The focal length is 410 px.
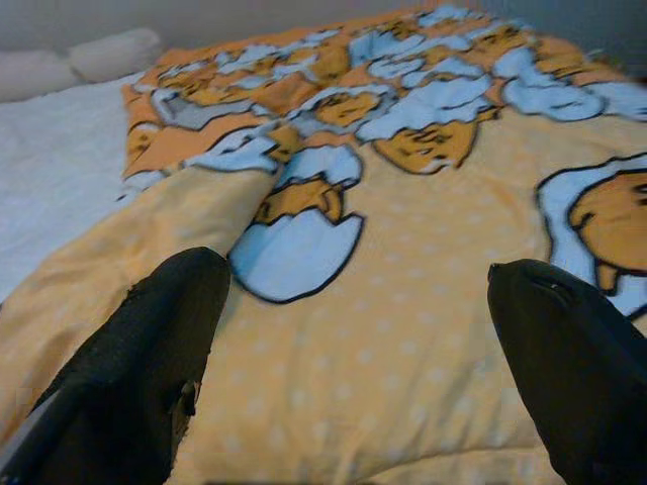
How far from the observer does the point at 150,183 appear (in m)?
0.495

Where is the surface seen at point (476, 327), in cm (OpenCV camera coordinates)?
(10.1, 5.7, 28.0)

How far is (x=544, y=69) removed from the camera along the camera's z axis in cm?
59.3

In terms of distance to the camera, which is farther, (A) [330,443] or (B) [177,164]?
(B) [177,164]

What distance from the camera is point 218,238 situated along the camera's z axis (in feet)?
1.135

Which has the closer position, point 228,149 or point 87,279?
point 87,279

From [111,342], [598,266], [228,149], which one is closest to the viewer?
[111,342]

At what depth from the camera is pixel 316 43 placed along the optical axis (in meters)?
1.021

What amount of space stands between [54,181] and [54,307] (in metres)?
0.433

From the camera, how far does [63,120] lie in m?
0.947

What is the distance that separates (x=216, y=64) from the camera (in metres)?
1.033

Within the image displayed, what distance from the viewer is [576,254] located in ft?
0.999

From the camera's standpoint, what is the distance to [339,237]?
0.377 m

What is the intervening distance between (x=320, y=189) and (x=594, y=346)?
388mm

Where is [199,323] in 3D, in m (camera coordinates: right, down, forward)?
(-0.025, 0.016, 0.082)

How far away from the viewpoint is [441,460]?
24.2 cm

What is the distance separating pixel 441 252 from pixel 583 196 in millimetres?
134

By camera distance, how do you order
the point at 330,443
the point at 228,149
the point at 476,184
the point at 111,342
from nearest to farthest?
the point at 111,342 → the point at 330,443 → the point at 476,184 → the point at 228,149

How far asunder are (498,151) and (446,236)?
14.9 centimetres

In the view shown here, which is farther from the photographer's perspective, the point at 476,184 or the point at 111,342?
the point at 476,184

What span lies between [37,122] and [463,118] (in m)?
0.995

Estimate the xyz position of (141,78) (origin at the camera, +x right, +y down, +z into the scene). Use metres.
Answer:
(-0.520, -0.461, 1.140)

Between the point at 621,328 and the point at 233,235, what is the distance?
1.066ft
